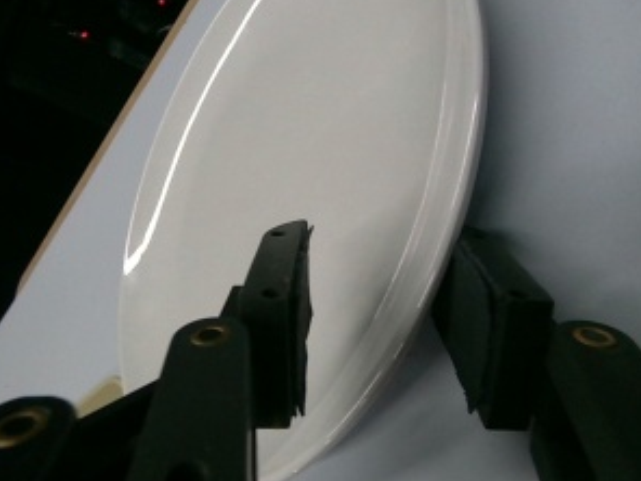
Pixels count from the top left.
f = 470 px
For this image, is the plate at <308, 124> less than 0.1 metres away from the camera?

No

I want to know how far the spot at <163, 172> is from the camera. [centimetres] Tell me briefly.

In camera coordinates, the spot at <163, 172> has a depth of 25.0 centimetres.

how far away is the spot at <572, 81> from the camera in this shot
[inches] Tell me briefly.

From the lens, the spot at <572, 81> is about 4.0 inches away.

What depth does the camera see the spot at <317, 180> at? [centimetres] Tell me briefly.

From the viewpoint of this photo, the spot at <317, 180> is 16.5 centimetres away.

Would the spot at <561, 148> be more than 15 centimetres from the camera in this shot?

No

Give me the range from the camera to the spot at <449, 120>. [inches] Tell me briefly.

The spot at <449, 120> appears at a camera distance of 3.4 inches.

